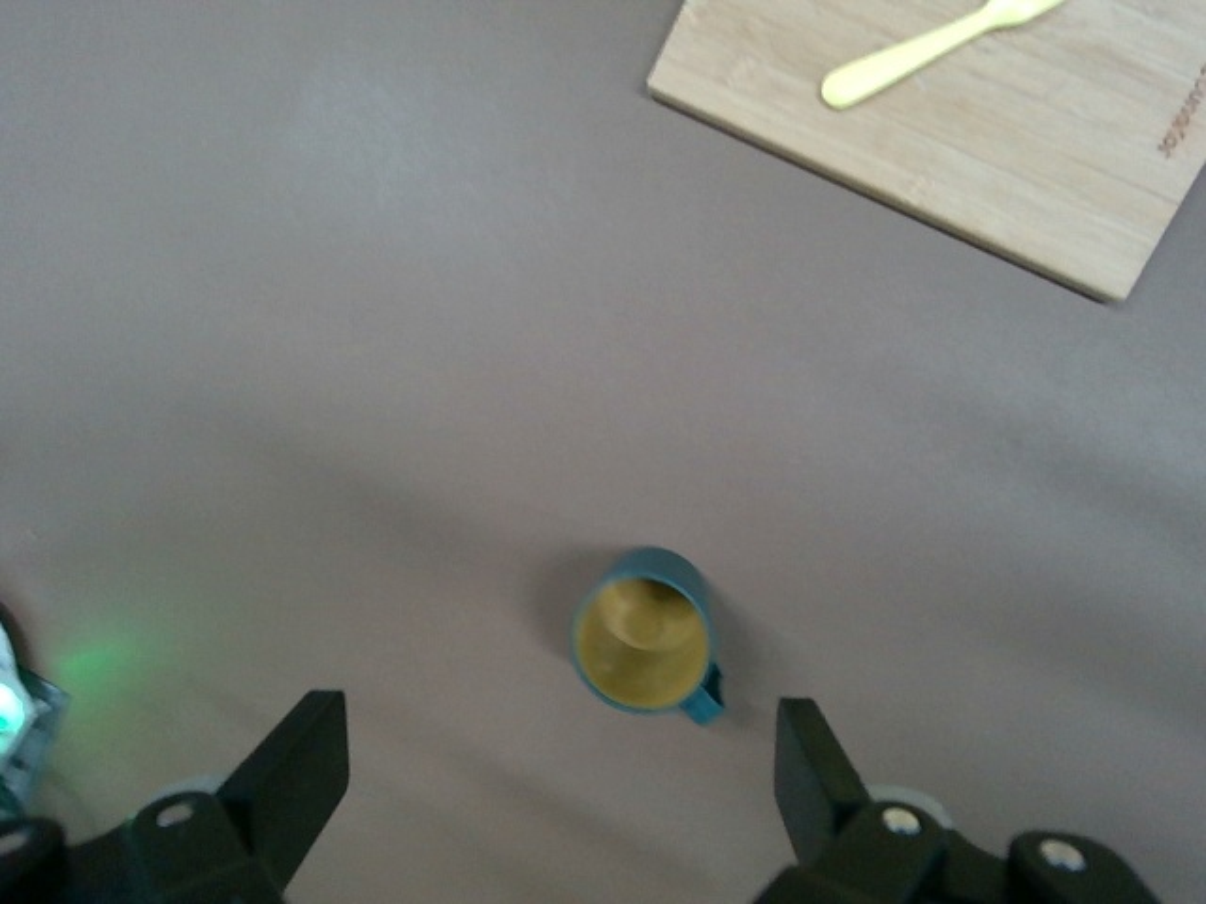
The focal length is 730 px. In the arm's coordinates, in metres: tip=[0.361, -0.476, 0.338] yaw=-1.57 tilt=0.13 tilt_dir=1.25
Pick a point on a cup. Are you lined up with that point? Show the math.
Cup: at (643, 635)
Where the gripper would land: (655, 525)
Gap right in the image ~ -0.006 m
Gap up in the image ~ -0.064 m
Image right, in the arm's axes = (cos(yaw), sin(yaw)) = (cos(-1.57), sin(-1.57)) = (0.001, -1.000)
Image up, in the arm's axes = (-sin(yaw), cos(yaw)) = (1.000, 0.001)
Move = gap right * image right + gap up * image up = -0.006 * (0.001, -1.000) + (-0.064) * (1.000, 0.001) = (-0.064, 0.006) m
Goal = tip + move = (0.361, -0.476) + (-0.064, 0.006) = (0.297, -0.470) m
Length of the move = sqrt((-0.064)**2 + 0.006**2) = 0.064 m
Lined up (within 0.02 m)? 0.064 >= 0.02, so no
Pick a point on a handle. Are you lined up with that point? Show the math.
Handle: at (852, 83)
Where the gripper would land: (655, 525)
Gap right in the image ~ 0.128 m
Gap up in the image ~ 0.280 m
Image right, in the arm's axes = (cos(yaw), sin(yaw)) = (cos(-1.57), sin(-1.57)) = (0.001, -1.000)
Image up, in the arm's axes = (-sin(yaw), cos(yaw)) = (1.000, 0.001)
Move = gap right * image right + gap up * image up = 0.128 * (0.001, -1.000) + 0.280 * (1.000, 0.001) = (0.280, -0.128) m
Goal = tip + move = (0.361, -0.476) + (0.280, -0.128) = (0.641, -0.604) m
Length of the move = sqrt(0.280**2 + (-0.128)**2) = 0.308 m
Lined up (within 0.02 m)? 0.308 >= 0.02, so no
